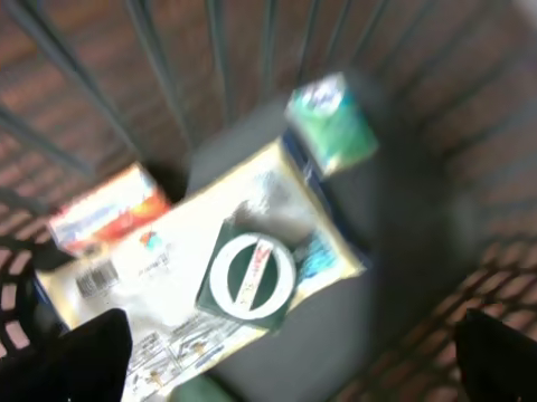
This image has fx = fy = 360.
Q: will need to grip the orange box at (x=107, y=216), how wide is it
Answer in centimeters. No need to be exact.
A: 4 centimeters
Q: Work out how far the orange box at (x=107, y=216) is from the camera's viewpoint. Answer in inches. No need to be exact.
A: 10 inches
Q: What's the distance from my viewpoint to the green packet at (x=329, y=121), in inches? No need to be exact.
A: 12 inches
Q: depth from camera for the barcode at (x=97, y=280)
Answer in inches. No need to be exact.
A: 10 inches
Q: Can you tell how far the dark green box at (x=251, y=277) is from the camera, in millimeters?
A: 245 millimeters
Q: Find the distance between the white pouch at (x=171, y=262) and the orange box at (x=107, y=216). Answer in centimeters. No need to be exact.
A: 5 centimeters
